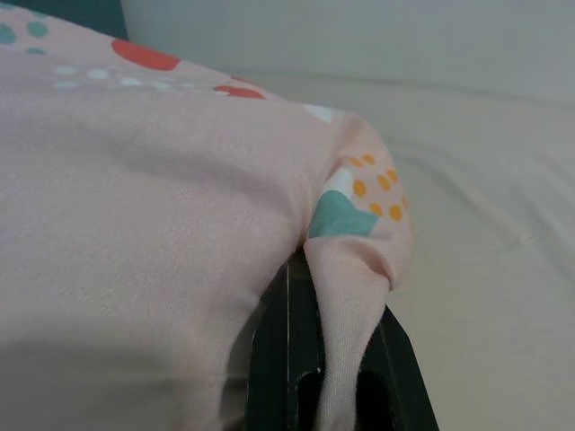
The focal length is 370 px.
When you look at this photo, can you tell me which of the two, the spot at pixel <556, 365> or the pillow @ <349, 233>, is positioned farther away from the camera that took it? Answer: The spot at pixel <556, 365>
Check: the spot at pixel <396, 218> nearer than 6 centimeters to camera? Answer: No
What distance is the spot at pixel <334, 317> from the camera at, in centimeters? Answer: Approx. 7.0 centimeters
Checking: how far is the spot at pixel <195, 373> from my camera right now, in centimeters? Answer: Approx. 7.5 centimeters
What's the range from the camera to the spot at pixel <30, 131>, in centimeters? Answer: Approx. 8.1 centimeters
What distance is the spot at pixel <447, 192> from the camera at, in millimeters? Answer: Approx. 461 millimeters
